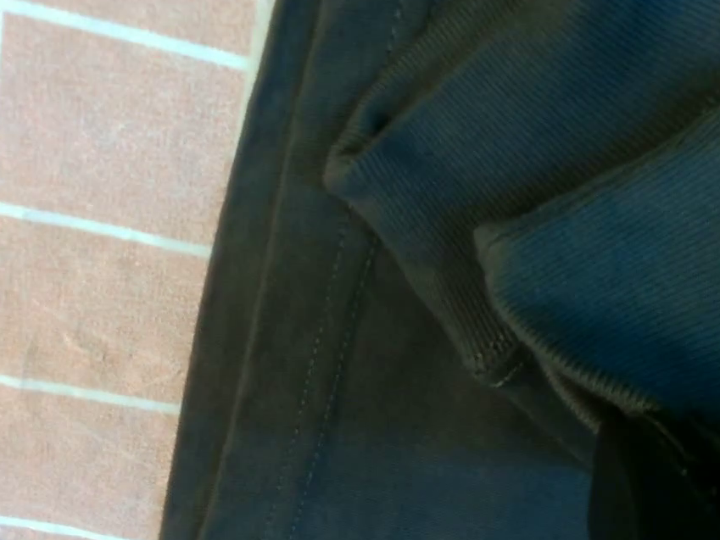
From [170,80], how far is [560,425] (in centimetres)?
10.2

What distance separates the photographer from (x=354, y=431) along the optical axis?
0.166 m

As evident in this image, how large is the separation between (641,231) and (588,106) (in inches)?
0.98

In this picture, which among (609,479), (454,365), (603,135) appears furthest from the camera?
(454,365)

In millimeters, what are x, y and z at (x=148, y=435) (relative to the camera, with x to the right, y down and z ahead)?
(-48, 38, 175)

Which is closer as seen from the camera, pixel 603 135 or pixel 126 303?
pixel 603 135

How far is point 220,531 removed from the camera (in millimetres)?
174

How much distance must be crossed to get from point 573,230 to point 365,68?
1.95 inches

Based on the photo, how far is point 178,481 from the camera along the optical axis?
6.93 inches

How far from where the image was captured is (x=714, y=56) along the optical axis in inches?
5.13

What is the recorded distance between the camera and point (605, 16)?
0.428 ft

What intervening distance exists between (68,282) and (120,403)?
0.099 ft

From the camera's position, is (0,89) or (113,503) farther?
(113,503)

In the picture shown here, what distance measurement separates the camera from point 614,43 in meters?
0.131

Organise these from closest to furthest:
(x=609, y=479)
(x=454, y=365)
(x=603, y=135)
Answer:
1. (x=609, y=479)
2. (x=603, y=135)
3. (x=454, y=365)

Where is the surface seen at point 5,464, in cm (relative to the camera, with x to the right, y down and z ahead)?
(-8.1, 4.5, 17.7)

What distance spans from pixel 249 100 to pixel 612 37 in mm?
66

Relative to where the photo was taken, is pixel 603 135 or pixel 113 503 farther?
pixel 113 503

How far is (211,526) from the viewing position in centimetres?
17.4

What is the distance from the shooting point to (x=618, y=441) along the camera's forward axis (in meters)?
0.107

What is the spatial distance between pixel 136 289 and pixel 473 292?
0.232ft

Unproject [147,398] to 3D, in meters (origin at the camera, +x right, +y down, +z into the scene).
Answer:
(-0.047, 0.029, 0.171)

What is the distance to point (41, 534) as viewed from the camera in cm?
18.5
